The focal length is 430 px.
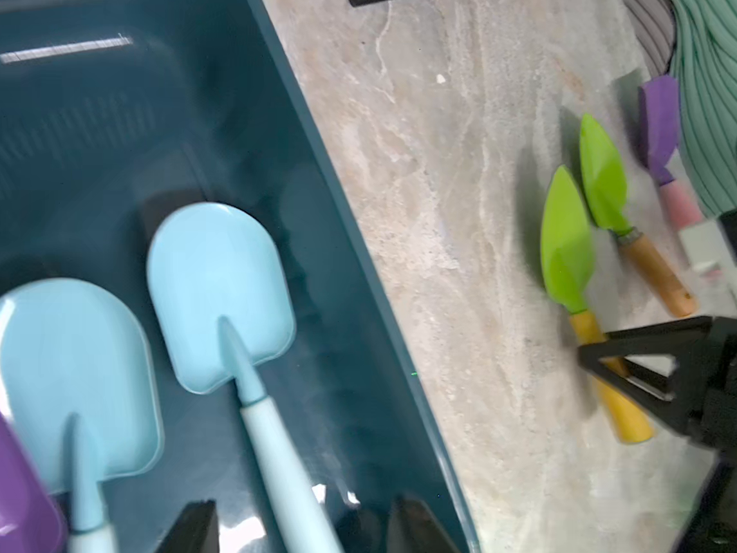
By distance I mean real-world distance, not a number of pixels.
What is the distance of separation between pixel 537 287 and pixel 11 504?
0.352 meters

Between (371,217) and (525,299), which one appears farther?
(525,299)

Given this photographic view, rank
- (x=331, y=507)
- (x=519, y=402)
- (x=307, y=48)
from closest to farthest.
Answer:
(x=331, y=507), (x=307, y=48), (x=519, y=402)

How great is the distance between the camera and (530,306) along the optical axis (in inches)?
14.14

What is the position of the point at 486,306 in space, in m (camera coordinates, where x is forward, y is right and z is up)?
(0.334, 0.082, -0.021)

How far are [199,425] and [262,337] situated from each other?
0.172 feet

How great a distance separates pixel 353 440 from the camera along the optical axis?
0.249 m

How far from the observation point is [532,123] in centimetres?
39.4

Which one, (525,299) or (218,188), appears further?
(525,299)

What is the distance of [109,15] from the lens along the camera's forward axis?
7.51 inches

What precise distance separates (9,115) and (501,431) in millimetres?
346

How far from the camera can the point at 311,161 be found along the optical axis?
192 millimetres

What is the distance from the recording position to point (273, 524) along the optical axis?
22.8 centimetres

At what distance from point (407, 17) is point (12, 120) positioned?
26.7 cm

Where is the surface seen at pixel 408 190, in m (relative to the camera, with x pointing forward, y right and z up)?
(0.306, 0.025, 0.055)

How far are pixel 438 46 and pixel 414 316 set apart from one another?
0.195 meters

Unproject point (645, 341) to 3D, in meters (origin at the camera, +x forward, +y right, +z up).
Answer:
(0.362, 0.203, -0.045)

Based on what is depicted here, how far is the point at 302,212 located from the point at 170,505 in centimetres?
15.0

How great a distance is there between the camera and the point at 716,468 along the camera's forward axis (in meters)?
0.506

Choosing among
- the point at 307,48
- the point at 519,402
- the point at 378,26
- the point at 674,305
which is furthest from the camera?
the point at 674,305

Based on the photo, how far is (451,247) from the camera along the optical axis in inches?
12.68

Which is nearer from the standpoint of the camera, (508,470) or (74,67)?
(74,67)

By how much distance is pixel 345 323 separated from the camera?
8.81 inches
